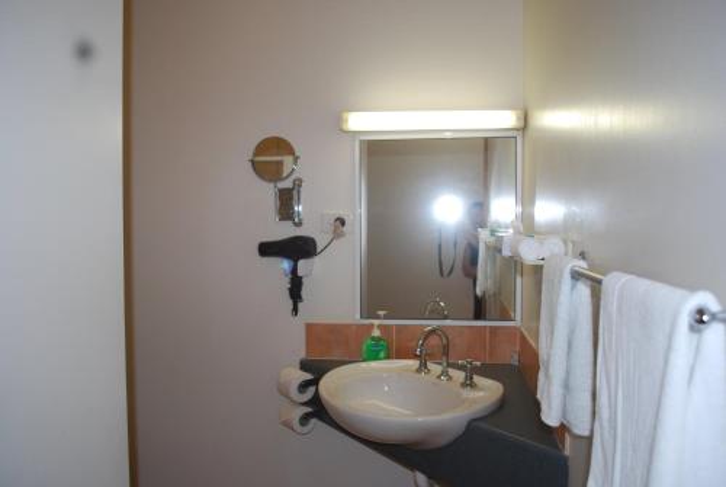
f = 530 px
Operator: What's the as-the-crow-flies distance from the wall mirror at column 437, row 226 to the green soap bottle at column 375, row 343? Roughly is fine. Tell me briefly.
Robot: approx 0.4 m
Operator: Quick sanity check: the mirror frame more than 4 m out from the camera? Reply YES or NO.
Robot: NO
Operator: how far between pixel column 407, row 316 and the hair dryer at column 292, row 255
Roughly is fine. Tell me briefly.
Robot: Close to 0.4 m.
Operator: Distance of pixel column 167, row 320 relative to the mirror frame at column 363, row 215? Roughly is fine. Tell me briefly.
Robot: Roughly 0.8 m.
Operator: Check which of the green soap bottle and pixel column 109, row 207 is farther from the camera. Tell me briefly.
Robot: Looks like the green soap bottle.
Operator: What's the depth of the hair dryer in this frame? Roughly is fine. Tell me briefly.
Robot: 1.8 m, roughly.
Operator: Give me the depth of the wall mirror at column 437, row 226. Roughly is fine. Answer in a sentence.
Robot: It's 1.8 m away.
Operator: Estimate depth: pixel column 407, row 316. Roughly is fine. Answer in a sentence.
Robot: That's 1.8 m.
